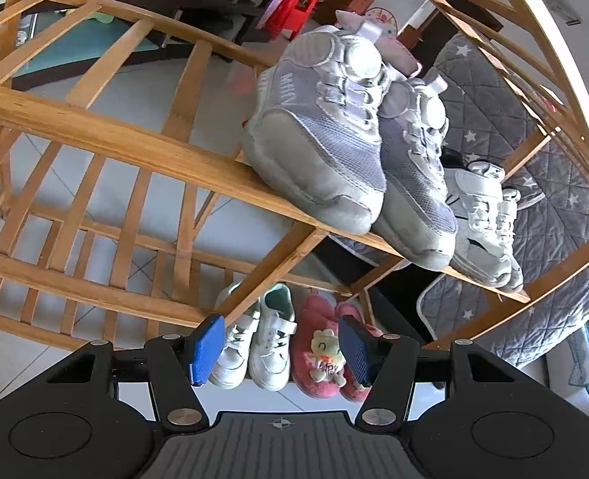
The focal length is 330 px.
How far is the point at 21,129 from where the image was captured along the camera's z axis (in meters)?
0.12

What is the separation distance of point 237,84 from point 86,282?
43.25 inches

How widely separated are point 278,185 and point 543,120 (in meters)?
0.40

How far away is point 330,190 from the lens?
6.05 inches

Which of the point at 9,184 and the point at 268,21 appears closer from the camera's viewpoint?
the point at 9,184

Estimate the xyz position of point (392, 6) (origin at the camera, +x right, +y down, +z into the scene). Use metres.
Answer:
(1.364, -3.150, 3.519)

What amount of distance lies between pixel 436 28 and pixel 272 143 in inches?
201.64

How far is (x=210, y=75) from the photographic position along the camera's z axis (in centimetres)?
109.3

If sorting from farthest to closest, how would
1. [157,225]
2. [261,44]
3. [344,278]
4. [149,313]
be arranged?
[261,44] > [344,278] > [157,225] > [149,313]

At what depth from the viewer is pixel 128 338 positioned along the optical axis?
0.45 metres

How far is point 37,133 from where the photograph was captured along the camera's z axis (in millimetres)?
124

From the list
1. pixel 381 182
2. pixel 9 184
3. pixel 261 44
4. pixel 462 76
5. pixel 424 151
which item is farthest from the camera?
pixel 261 44

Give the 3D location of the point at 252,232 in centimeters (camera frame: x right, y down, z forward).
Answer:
(-9.5, -1.5, 75.0)

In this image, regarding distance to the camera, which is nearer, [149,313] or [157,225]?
[149,313]

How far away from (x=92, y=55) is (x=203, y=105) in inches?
15.46

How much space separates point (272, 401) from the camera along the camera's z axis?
0.53m

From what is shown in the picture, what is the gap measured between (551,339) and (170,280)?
813mm

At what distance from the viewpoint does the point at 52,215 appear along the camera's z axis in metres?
0.45

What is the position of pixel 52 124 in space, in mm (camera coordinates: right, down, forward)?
(-121, -58, 125)

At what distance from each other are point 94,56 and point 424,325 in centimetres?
112.5

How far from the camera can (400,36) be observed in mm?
3618

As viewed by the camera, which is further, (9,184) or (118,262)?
(9,184)

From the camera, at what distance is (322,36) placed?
7.52 inches
